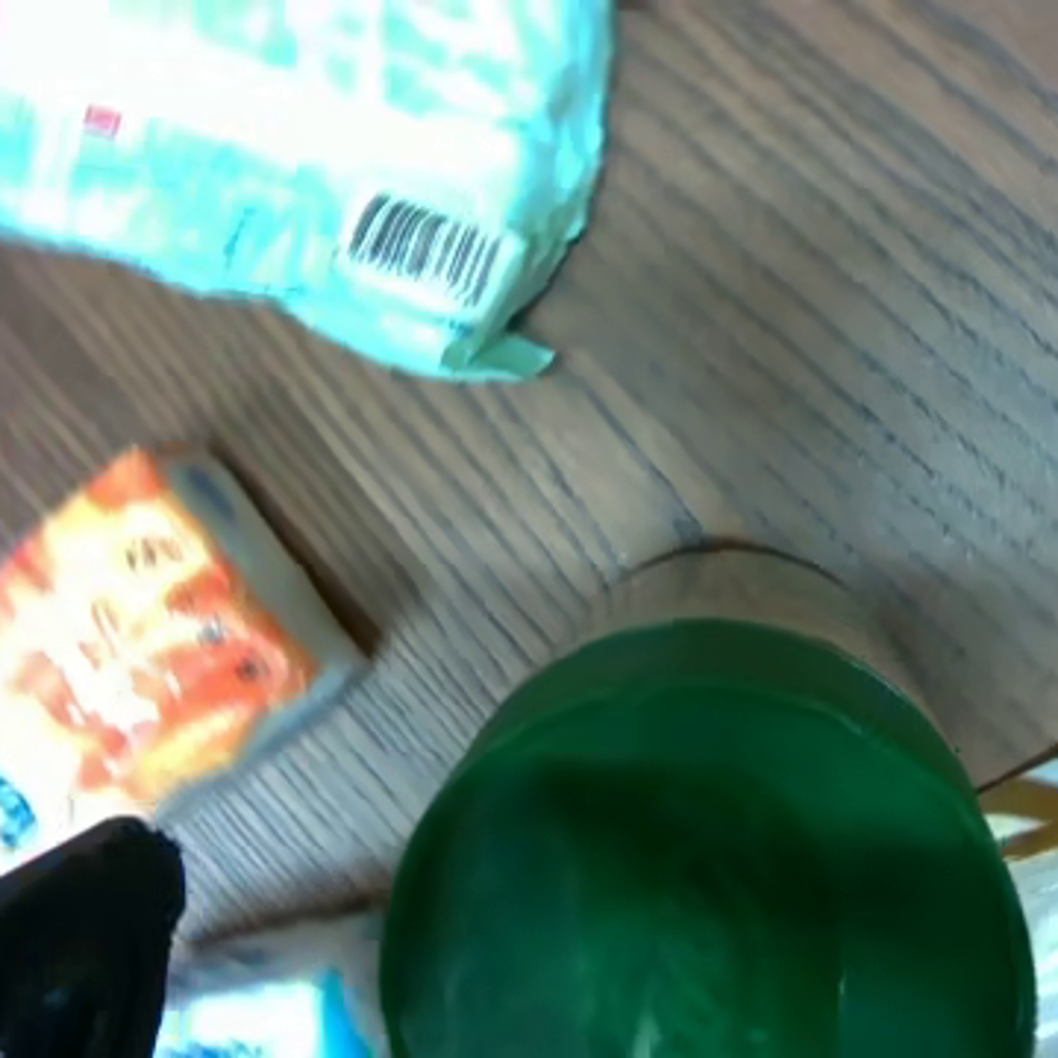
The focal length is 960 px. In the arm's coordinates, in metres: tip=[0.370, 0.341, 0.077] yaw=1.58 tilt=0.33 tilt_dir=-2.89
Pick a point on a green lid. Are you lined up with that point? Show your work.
Green lid: at (709, 839)
Going straight down, the gripper lands at: (662, 874)
Error right in the picture ≈ 0.005 m
Error up in the picture ≈ 0.009 m
Picture right, in the arm's axes = (cos(yaw), sin(yaw)) = (cos(1.58), sin(1.58)) = (-0.009, 1.000)
Picture up, in the arm's axes = (-sin(yaw), cos(yaw)) = (-1.000, -0.009)
Move = error right · picture right + error up · picture up = 0.005 · (-0.009, 1.000) + 0.009 · (-1.000, -0.009) = (-0.009, 0.005) m
Goal = tip + move = (0.370, 0.341) + (-0.009, 0.005) = (0.361, 0.346) m
Length of the move = √((-0.009)² + 0.005²) = 0.010 m
Lined up (within 0.02 m)? 0.010 < 0.02, so yes
